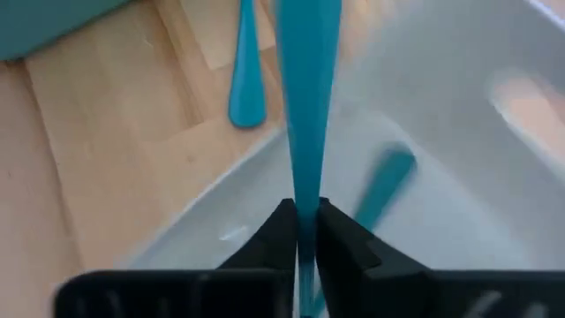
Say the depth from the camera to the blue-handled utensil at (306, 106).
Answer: ~8.6 cm.
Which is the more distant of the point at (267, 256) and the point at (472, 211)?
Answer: The point at (472, 211).
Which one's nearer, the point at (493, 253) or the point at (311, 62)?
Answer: The point at (311, 62).
